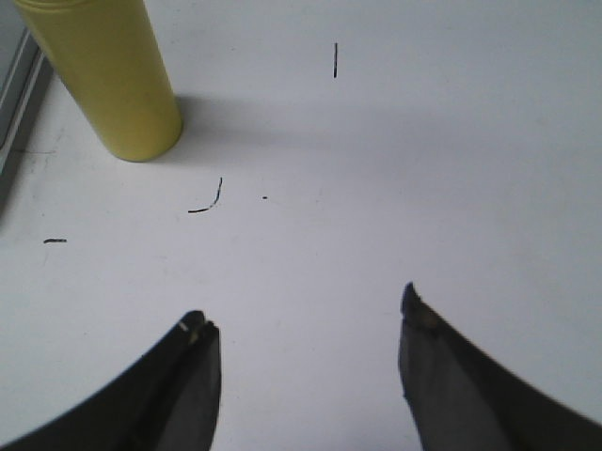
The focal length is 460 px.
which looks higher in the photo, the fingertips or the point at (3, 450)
The fingertips are higher in the photo.

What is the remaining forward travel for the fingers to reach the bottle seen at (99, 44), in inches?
Something like 6.6 inches.

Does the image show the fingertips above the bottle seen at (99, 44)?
No.

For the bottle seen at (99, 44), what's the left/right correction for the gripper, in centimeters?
It's 11.1 centimeters to the left.

